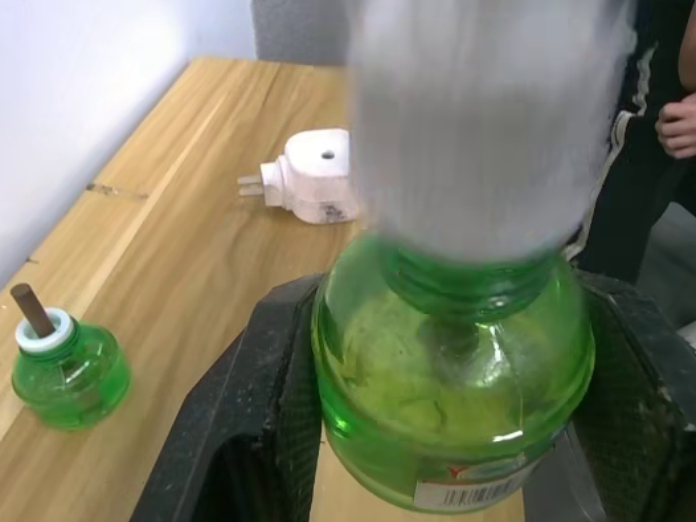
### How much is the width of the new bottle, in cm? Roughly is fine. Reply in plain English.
4 centimeters or so.

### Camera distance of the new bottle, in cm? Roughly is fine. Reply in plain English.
It's about 7 centimeters away.

